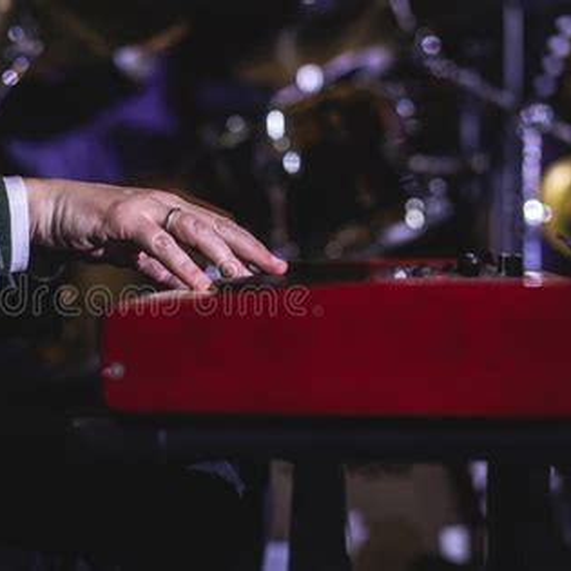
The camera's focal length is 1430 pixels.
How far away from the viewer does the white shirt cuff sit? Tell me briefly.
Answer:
Looks like 105.5 cm.
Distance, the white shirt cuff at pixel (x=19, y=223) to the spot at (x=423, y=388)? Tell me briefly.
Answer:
Best guess: 33.7 cm.
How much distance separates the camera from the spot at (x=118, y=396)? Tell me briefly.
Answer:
Maybe 90.2 cm.
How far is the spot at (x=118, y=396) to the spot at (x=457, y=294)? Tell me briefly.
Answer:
Looks like 22.0 cm.
